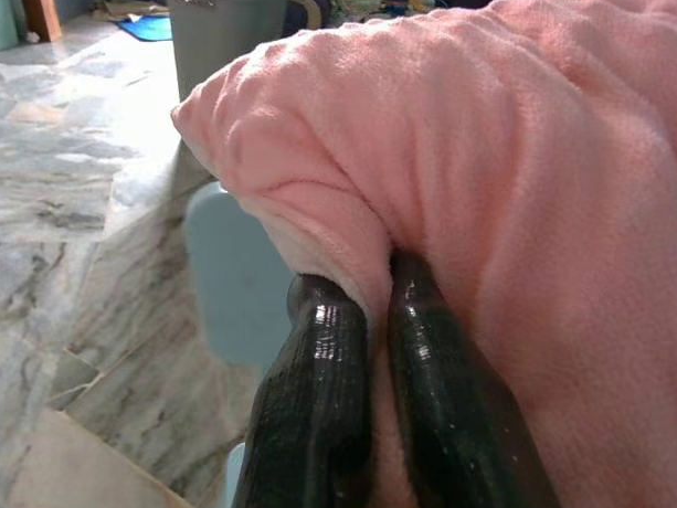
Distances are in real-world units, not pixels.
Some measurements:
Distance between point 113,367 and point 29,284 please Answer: 32.1 centimetres.
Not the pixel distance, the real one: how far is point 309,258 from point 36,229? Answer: 133.6 centimetres.
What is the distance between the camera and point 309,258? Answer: 8.7 centimetres.
